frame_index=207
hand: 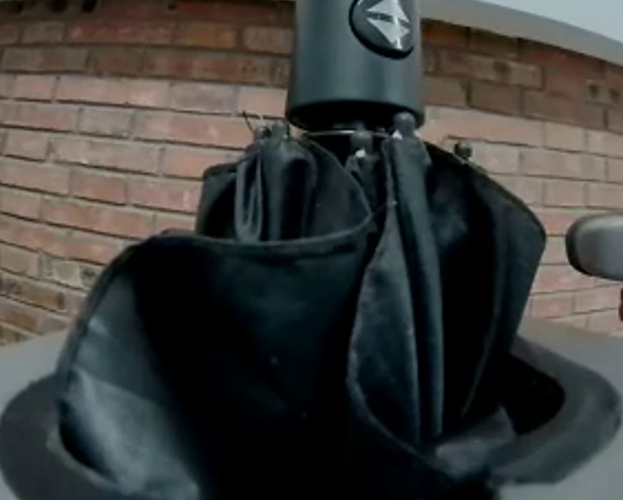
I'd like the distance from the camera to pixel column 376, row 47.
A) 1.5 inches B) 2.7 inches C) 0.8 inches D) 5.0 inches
B)
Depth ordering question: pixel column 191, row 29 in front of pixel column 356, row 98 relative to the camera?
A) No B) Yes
A)
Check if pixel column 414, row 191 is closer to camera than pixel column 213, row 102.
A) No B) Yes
B)
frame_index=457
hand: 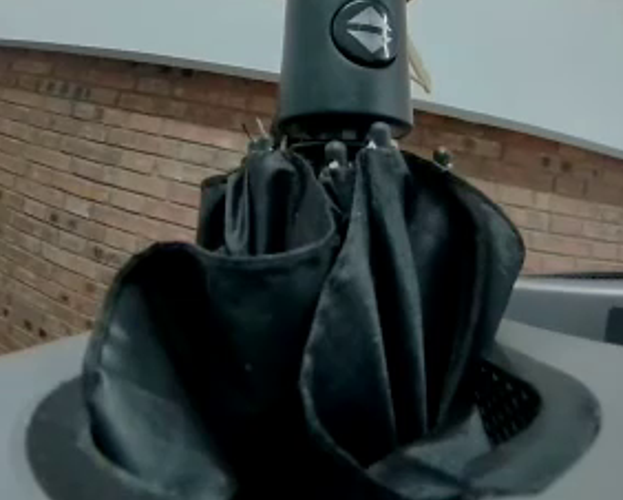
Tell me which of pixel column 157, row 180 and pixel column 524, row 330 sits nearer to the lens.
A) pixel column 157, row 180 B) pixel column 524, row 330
B)
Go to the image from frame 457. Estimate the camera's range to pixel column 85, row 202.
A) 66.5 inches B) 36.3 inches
B)
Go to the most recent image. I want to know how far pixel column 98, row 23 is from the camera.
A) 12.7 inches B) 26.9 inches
B)
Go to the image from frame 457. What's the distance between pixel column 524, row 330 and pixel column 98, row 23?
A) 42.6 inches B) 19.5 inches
A)
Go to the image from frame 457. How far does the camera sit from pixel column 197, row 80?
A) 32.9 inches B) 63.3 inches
A)
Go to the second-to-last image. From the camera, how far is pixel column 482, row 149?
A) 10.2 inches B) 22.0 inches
B)
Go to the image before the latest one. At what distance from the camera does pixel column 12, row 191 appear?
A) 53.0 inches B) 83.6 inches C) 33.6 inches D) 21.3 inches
D)
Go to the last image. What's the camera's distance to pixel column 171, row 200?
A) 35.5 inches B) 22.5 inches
A)
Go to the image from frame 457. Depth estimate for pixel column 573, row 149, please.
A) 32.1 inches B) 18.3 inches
A)
